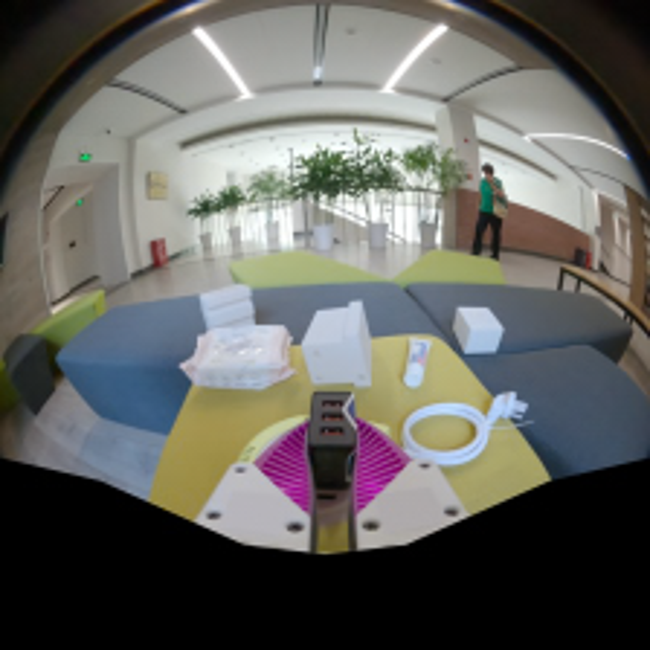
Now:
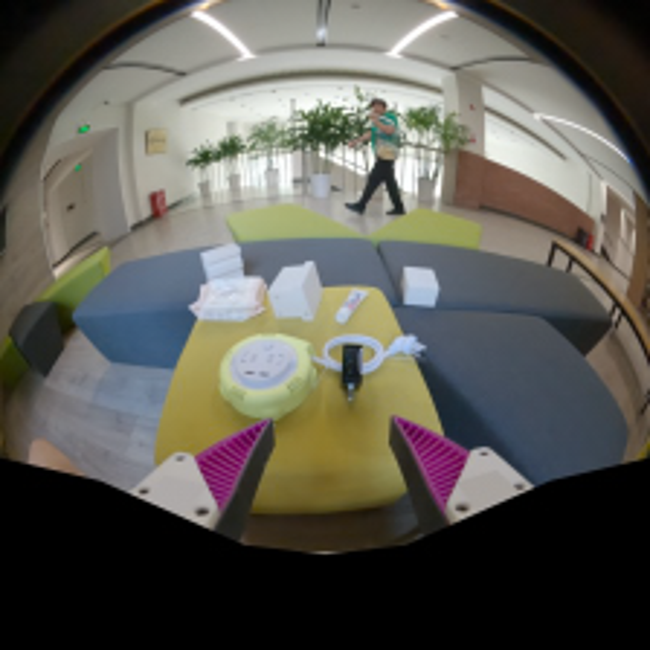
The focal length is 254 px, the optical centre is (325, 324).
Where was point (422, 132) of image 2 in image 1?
[420, 173]
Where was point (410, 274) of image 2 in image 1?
[468, 315]
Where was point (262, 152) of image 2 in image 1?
[262, 204]
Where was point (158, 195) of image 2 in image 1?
[158, 244]
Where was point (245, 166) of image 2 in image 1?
[245, 219]
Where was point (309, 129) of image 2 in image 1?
[309, 176]
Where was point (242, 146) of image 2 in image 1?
[242, 197]
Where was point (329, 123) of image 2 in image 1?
[329, 169]
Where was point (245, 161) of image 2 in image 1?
[245, 213]
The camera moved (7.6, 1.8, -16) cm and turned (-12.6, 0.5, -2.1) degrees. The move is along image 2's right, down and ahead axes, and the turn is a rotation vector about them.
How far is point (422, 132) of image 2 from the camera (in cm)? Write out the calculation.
Same point in image 1: (420, 173)
Lens distortion: too large to triangulate
Estimated depth ≈ 313.8 cm
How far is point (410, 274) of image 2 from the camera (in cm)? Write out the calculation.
Same point in image 1: (468, 315)
Lens distortion: too large to triangulate
Estimated depth ≈ 61.5 cm
